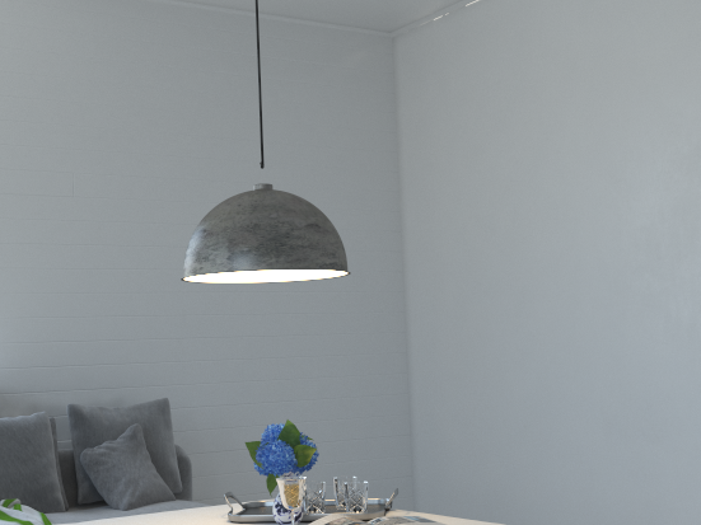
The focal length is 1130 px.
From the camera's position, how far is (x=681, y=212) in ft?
20.2

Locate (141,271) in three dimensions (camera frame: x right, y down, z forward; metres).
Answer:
(-1.32, 0.06, 7.13)

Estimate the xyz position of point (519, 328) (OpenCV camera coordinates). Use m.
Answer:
(1.08, 0.42, 7.21)

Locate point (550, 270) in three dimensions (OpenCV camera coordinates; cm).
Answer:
(123, 5, 699)

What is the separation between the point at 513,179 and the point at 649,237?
1198mm

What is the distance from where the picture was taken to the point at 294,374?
768 cm

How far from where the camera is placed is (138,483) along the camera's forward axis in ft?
20.0

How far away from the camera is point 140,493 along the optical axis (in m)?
6.02

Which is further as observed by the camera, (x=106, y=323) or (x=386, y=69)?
(x=386, y=69)

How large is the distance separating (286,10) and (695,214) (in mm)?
3184

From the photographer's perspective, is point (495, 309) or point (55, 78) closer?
point (55, 78)

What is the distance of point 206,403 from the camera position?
287 inches

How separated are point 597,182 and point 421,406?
7.37 feet

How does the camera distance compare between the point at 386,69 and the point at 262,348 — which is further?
the point at 386,69

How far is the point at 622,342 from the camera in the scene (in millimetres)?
6490

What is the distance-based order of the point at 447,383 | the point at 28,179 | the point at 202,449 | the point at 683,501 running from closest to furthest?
the point at 683,501
the point at 28,179
the point at 202,449
the point at 447,383

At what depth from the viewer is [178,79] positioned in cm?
740

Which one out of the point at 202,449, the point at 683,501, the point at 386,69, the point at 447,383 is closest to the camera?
the point at 683,501

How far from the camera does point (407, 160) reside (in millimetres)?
8229

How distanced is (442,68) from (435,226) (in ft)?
3.65

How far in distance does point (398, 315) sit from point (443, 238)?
0.72 m

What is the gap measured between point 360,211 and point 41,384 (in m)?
2.62

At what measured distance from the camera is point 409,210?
8.21m
